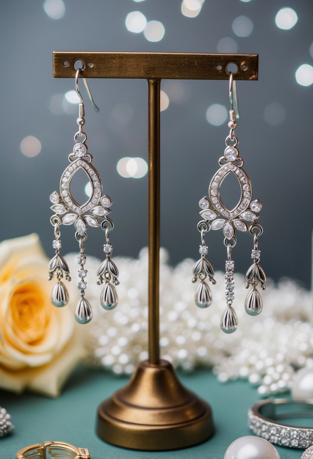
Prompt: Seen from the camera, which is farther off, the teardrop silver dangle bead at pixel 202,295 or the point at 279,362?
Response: the point at 279,362

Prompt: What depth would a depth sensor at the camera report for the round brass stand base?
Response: 288 mm

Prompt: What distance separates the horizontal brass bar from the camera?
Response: 278 mm

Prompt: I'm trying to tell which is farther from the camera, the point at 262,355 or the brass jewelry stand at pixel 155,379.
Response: the point at 262,355

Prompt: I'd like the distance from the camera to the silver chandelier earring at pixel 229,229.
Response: 275 mm

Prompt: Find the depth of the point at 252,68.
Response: 275 mm

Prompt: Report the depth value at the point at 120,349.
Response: 355 mm

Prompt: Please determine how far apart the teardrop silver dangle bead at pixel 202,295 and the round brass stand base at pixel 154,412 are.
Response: 45 mm

